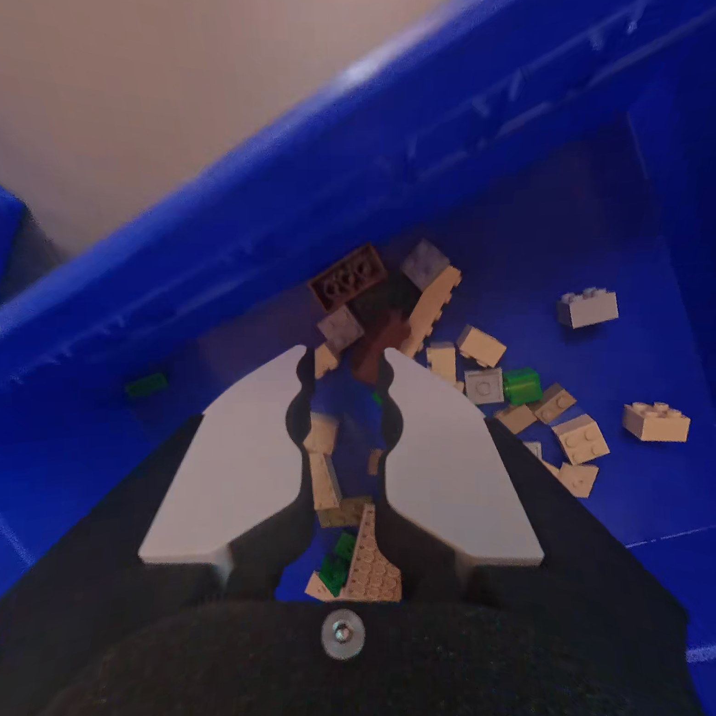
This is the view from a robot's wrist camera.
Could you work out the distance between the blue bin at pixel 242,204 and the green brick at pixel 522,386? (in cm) ~13.3 centimeters
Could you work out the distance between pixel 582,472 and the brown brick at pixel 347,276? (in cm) ~14.0 centimeters
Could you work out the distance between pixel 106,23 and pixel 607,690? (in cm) ~25.7 centimeters
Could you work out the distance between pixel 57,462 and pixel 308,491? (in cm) ~15.6 centimeters
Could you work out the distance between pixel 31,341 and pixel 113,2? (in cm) ~15.7 centimeters
